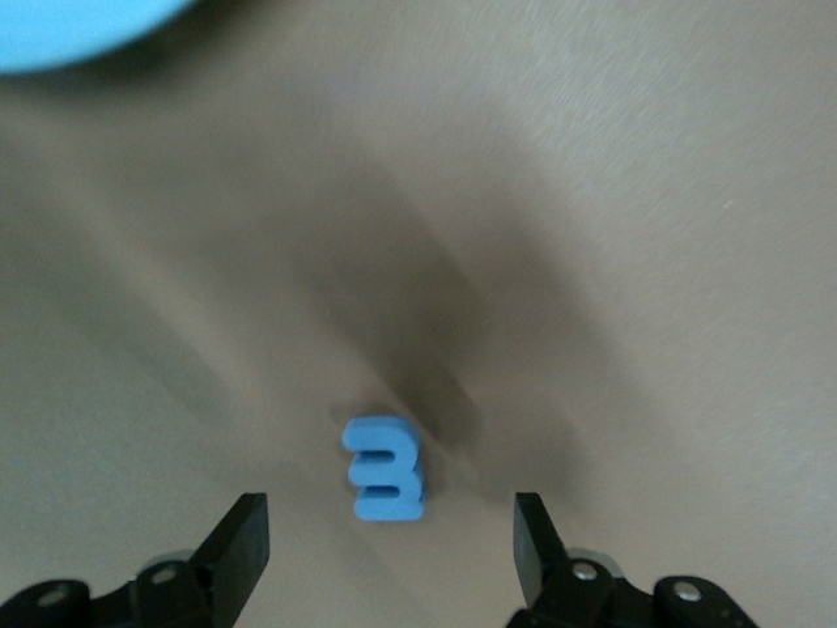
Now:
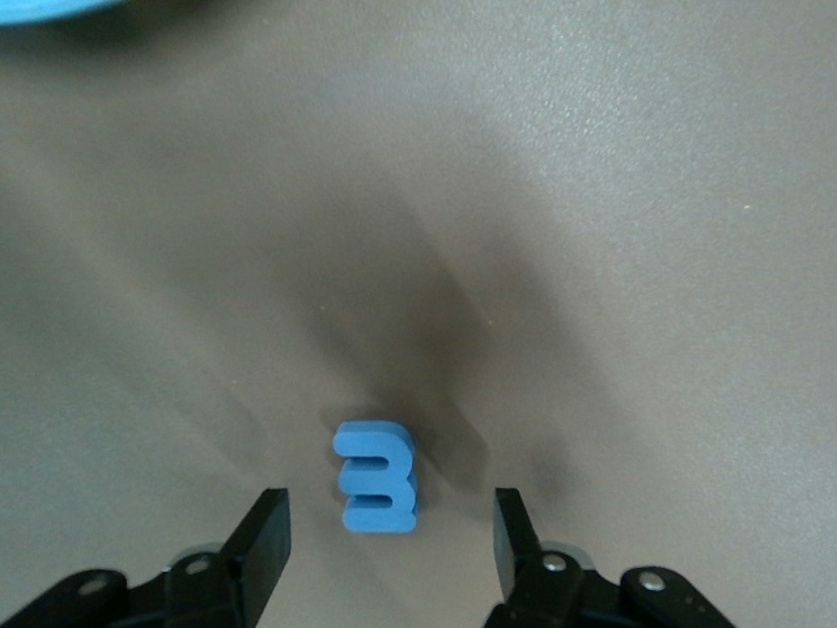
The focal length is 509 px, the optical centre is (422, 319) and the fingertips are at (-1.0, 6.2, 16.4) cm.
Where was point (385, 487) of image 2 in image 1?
[392, 478]
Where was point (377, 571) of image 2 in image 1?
[388, 557]
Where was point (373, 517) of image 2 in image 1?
[382, 506]
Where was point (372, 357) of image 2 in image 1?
[380, 351]
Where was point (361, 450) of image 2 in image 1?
[369, 445]
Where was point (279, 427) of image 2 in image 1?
[291, 424]
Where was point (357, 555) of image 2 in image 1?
[369, 542]
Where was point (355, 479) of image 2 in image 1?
[364, 472]
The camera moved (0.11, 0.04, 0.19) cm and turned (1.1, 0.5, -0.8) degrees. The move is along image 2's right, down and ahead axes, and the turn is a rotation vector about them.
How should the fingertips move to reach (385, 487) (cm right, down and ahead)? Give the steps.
In image 1: (392, 478)
Lens distortion: small
Without the rotation = (392, 478) rotated by (-1.1, -0.5, 0.8) degrees = (385, 488)
Shift in y = 488 - 487 = 1 px, too small to triangulate
Estimated depth: about 15.6 cm
Right of the camera = (x - centre x) * depth / focal length = (385 - 422) * 15.6 / 509 = -1.1 cm
Down from the camera = (y - centre y) * depth / focal length = (487 - 319) * 15.6 / 509 = 5.1 cm
Offset = (right, down, depth) - fingertips = (-1.1, 5.1, 15.6) - (-1.0, 6.2, 16.4) = (-0.1, -1.1, -0.8) cm
Between the fingers? maybe
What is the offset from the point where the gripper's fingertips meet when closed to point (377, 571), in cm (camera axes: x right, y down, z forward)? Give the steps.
In image 1: (388, 557)
Lens distortion: small
Without the rotation = (388, 557) rotated by (-1.1, -0.5, 0.8) degrees = (380, 569)
Shift in x = 380 - 377 = 3 px, too small to triangulate
Estimated depth: about 17.5 cm
Right of the camera = (x - centre x) * depth / focal length = (377 - 422) * 17.5 / 509 = -1.5 cm
Down from the camera = (y - centre y) * depth / focal length = (571 - 319) * 17.5 / 509 = 8.7 cm
Offset = (right, down, depth) - fingertips = (-1.5, 8.7, 17.5) - (-1.0, 6.2, 16.4) = (-0.5, 2.5, 1.1) cm
Between the fingers? no
